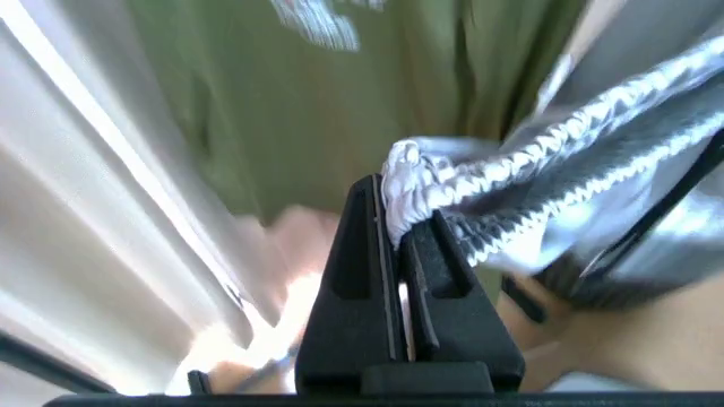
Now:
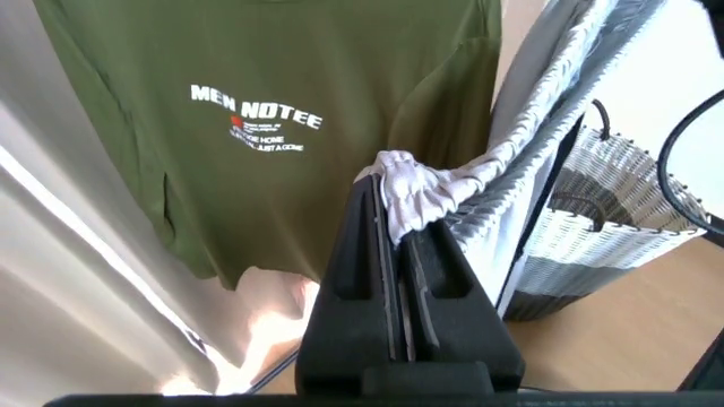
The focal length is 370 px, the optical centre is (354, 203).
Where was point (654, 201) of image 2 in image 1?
out of view
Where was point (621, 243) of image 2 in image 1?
out of view
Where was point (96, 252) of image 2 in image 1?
[127, 171]
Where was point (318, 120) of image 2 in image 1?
out of view
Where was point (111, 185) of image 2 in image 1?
[143, 93]
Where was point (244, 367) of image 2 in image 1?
[279, 327]
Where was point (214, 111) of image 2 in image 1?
out of view
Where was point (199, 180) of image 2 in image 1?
[235, 84]
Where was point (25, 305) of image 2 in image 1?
[60, 227]
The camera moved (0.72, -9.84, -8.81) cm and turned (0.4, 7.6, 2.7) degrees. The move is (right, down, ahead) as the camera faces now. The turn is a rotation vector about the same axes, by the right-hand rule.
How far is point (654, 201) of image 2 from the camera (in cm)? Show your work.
Same point in image 1: out of view, so can't triangulate
Estimated depth ≈ 82.2 cm
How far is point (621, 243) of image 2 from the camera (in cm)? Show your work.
Same point in image 1: out of view, so can't triangulate
Estimated depth ≈ 67.1 cm
